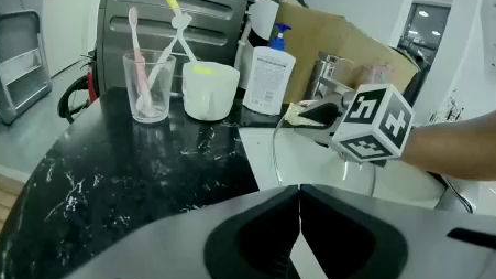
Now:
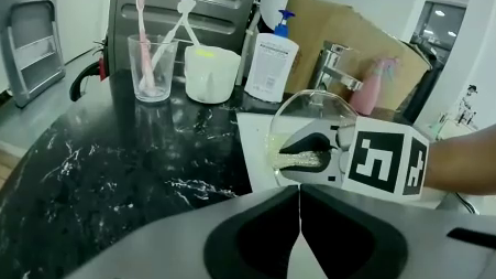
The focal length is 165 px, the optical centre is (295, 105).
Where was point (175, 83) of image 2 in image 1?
[171, 99]
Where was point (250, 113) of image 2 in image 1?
[251, 127]
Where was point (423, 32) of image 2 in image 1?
[408, 33]
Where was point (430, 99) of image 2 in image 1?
[419, 99]
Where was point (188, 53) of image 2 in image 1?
[186, 71]
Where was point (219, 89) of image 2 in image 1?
[220, 107]
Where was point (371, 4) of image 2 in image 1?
[358, 10]
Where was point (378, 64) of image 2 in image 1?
[370, 71]
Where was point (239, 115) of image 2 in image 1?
[241, 131]
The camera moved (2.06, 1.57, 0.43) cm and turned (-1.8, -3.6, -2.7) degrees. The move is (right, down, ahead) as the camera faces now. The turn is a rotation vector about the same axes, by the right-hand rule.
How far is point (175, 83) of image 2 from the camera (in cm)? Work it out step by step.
Match in image 1: (171, 99)
Lens distortion: too large to triangulate
Depth ≈ 30.5 cm
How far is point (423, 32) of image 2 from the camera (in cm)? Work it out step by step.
Match in image 1: (408, 33)
Lens distortion: too large to triangulate
Depth ≈ 421.1 cm
